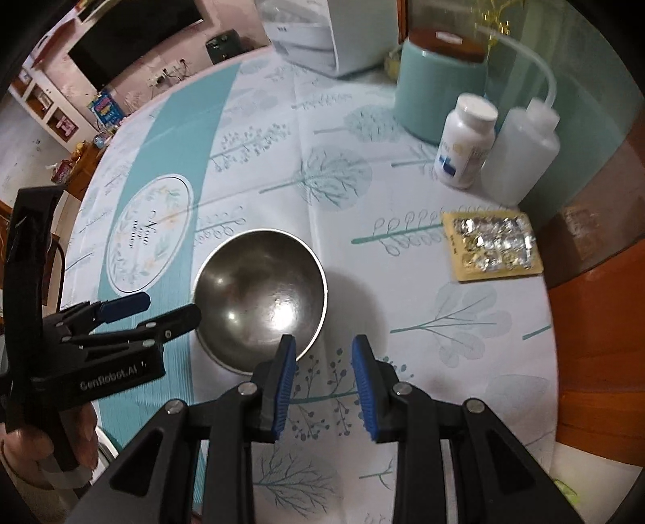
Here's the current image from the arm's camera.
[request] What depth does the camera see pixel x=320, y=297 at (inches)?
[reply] 6.8 in
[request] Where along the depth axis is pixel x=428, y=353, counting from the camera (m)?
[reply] 0.191 m
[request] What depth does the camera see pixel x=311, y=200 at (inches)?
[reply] 9.9 in
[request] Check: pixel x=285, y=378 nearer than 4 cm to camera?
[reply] no
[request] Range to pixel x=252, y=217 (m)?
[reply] 0.258 m
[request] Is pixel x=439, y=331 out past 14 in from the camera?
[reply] no
